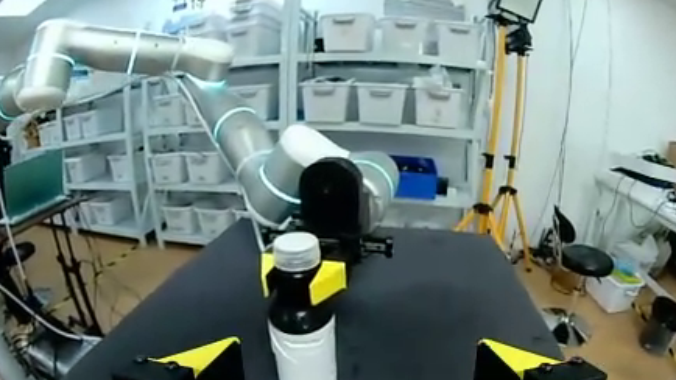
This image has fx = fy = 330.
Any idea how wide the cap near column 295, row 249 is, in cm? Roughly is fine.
about 4 cm
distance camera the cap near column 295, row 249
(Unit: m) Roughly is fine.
about 0.26 m
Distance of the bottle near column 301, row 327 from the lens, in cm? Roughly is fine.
about 27 cm
